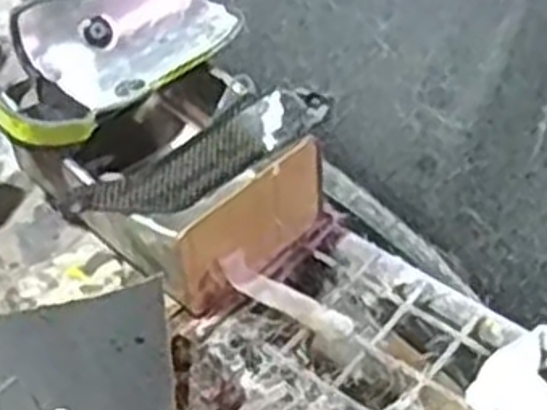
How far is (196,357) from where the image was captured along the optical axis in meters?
0.79

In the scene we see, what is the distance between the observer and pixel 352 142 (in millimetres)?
1699

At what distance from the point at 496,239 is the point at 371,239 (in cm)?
63.4

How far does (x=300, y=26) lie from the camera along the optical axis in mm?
1711

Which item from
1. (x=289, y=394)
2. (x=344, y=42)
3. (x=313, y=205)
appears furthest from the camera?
(x=344, y=42)

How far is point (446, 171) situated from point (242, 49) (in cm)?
41.9

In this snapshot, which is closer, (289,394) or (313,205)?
(289,394)

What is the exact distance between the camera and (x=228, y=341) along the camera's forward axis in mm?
869

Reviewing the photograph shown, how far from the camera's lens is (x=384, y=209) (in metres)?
1.69

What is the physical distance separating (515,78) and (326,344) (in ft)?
2.44

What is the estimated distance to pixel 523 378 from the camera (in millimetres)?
817

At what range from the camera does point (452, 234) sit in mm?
1578

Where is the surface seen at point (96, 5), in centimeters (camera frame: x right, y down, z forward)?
(-15.2, -17.1, 92.3)

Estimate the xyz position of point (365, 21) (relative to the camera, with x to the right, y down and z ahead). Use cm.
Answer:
(14.4, -28.4, 164.3)

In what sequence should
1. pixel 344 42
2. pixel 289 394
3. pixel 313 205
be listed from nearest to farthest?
pixel 289 394
pixel 313 205
pixel 344 42

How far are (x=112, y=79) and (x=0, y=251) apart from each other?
18.2 cm

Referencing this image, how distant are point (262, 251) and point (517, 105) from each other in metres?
0.71

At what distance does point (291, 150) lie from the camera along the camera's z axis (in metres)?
0.86

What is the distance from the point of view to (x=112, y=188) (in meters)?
0.84

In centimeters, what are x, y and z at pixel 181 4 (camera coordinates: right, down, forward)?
(-8.2, -17.9, 95.7)

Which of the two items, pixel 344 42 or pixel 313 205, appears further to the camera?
pixel 344 42

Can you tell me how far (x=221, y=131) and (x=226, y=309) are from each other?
149 mm
